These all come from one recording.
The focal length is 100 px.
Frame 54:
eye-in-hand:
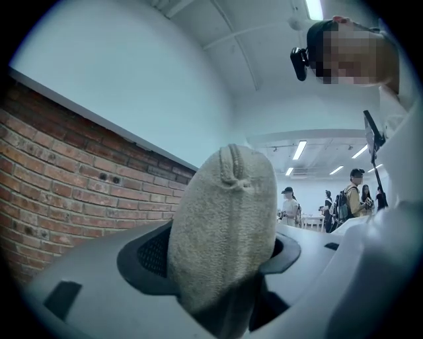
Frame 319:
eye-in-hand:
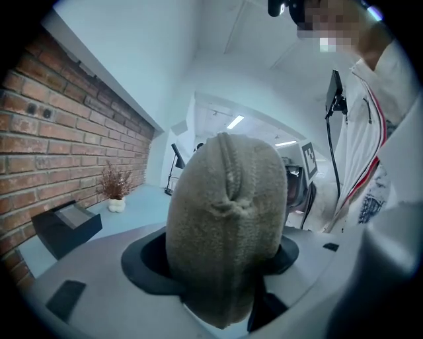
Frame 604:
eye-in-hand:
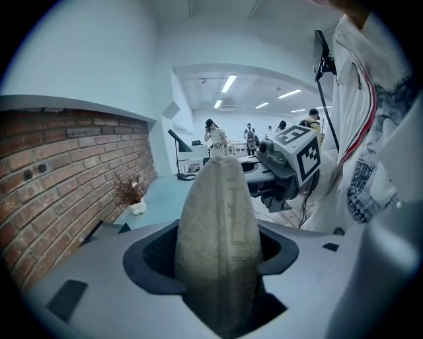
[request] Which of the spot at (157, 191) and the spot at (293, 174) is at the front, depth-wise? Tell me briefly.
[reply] Should be the spot at (293, 174).
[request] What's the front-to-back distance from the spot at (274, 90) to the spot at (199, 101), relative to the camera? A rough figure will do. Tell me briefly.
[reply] 46 in farther.
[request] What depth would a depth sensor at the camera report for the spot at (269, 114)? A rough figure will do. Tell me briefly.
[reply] 177 in from the camera.
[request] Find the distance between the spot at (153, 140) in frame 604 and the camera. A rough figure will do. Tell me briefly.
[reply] It's about 42 in away.
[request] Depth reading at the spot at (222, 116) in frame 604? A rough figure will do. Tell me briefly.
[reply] 182 in, roughly.
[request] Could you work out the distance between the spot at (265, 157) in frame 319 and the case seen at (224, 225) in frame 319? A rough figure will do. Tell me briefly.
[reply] That's roughly 2 in.
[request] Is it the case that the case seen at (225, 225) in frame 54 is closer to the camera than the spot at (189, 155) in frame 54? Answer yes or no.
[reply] yes
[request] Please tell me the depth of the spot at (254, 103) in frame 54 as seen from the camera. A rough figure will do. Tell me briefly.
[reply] The depth is 59 in.
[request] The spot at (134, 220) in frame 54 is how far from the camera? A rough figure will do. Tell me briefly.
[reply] About 19 in from the camera.
